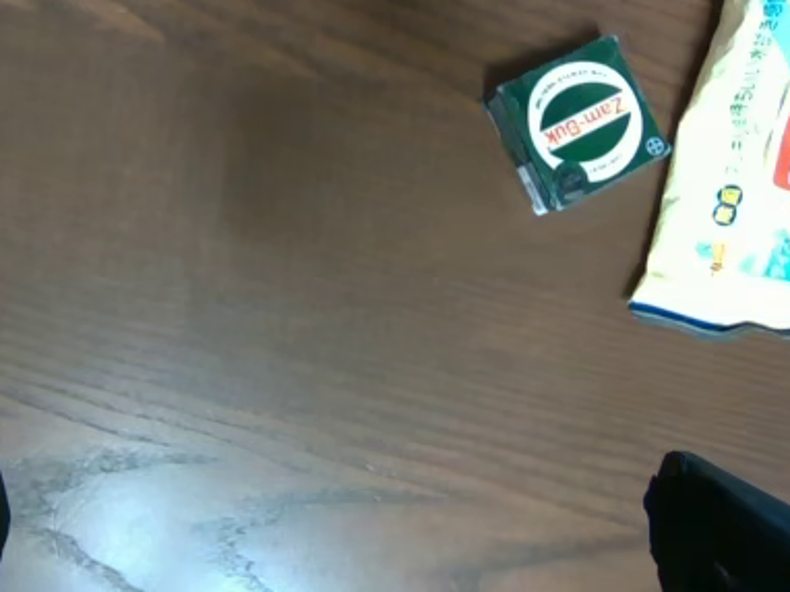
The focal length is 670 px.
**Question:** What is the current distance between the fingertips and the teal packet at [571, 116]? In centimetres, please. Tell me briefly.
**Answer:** The teal packet at [571, 116] lies roughly 25.7 cm from the fingertips.

